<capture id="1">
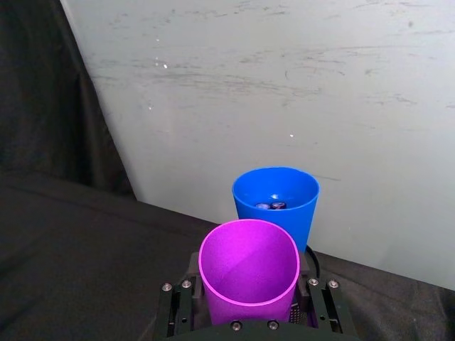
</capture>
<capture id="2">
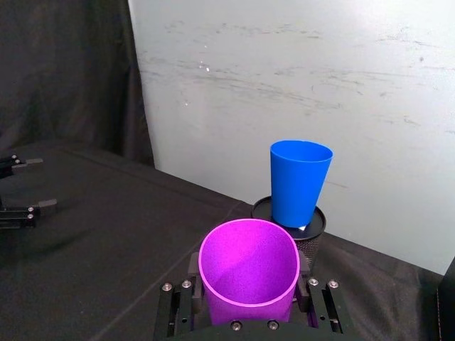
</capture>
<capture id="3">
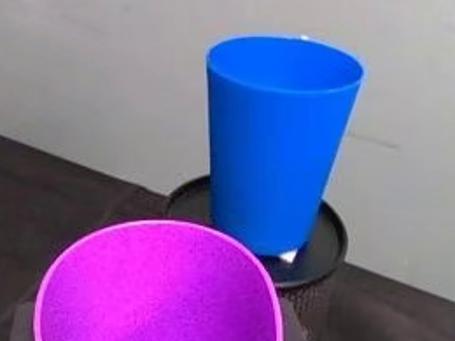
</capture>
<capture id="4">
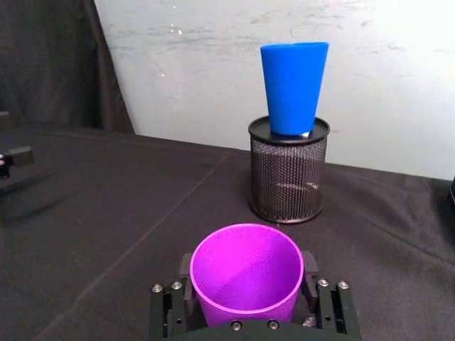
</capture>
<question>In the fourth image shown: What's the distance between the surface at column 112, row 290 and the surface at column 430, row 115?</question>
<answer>645 mm.</answer>
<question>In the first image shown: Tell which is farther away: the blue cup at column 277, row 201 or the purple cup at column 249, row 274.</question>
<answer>The blue cup.</answer>
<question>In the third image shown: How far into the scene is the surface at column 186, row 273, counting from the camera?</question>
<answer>166 mm.</answer>
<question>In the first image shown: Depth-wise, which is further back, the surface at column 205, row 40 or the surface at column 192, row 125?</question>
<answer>The surface at column 192, row 125.</answer>
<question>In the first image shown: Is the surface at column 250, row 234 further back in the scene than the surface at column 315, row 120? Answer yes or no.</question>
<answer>No.</answer>
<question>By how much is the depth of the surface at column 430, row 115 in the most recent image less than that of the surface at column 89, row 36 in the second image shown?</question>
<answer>224 mm.</answer>
